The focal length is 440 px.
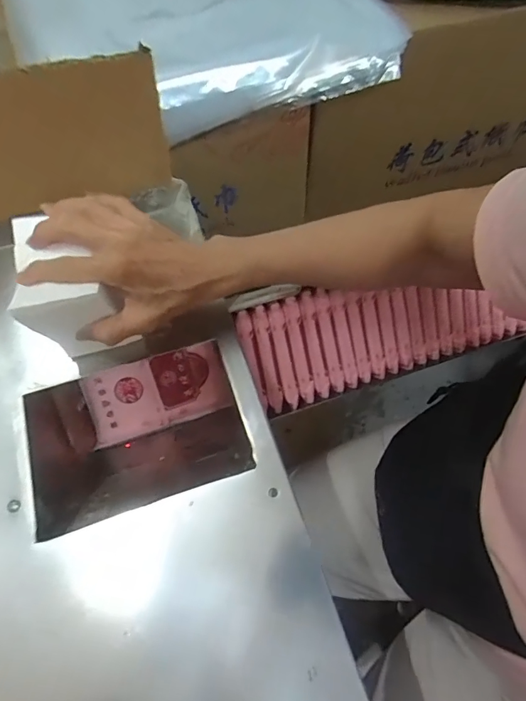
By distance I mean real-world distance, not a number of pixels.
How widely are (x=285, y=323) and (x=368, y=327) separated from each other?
0.311 feet

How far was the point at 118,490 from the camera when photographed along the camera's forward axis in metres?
0.412

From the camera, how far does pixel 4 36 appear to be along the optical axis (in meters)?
0.509

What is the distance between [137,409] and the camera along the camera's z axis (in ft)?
1.682

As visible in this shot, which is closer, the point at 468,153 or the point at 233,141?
the point at 233,141

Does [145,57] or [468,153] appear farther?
[468,153]

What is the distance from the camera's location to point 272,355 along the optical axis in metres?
0.476

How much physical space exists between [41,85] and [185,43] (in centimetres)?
28.6

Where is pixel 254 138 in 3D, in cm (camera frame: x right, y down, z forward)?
(-1.1, -26.9, 56.4)

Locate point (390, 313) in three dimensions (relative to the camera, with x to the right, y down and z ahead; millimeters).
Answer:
(141, -41, 488)

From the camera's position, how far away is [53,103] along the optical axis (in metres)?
0.359

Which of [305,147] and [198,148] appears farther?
[305,147]

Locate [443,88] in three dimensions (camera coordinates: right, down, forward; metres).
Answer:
(0.236, -0.343, 0.580)

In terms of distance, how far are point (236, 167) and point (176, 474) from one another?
0.408 m

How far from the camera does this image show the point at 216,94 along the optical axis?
1.640ft

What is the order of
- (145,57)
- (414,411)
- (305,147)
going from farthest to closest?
(414,411), (305,147), (145,57)

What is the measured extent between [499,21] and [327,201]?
0.298 meters

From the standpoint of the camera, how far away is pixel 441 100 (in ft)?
1.972

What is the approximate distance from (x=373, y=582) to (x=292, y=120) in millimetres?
560

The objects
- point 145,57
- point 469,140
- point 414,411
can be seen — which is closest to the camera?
point 145,57

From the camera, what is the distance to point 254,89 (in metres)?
0.504

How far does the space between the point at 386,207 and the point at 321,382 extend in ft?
0.626

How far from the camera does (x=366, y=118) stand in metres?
0.579
